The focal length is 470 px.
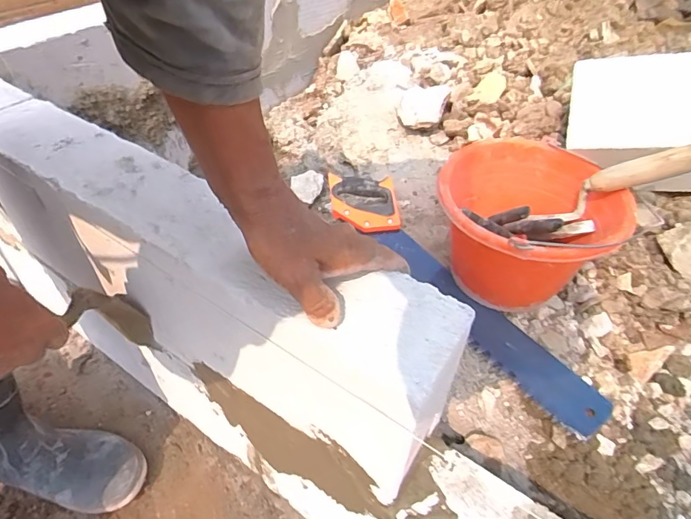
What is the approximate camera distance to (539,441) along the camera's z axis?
1.819 ft

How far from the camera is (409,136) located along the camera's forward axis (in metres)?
0.97

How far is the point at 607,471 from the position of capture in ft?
1.71

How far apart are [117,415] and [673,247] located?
0.83 metres

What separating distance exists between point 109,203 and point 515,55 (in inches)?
38.32

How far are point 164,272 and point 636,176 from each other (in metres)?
0.55

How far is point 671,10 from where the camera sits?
45.78 inches

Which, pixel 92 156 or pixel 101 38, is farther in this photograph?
pixel 101 38

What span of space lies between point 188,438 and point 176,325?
282 mm

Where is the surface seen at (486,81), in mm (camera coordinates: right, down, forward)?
(304, -382, 1005)

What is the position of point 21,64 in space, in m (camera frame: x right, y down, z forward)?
(-0.498, -0.299, 0.719)

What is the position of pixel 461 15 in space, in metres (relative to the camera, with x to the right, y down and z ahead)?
(0.314, -0.660, 1.267)

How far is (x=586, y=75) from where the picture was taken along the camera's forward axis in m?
1.03

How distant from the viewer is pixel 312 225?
33.5 centimetres

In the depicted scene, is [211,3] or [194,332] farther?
[194,332]

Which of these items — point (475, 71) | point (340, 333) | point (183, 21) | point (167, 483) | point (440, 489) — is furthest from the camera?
point (475, 71)

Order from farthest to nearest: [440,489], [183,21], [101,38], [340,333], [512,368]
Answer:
1. [101,38]
2. [512,368]
3. [440,489]
4. [340,333]
5. [183,21]

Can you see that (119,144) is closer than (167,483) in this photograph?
Yes

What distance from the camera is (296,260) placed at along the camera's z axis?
0.33 metres

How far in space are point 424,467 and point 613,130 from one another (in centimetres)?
79.1

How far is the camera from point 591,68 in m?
1.01

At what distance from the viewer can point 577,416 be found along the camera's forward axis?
542 mm

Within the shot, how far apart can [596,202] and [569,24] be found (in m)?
0.78
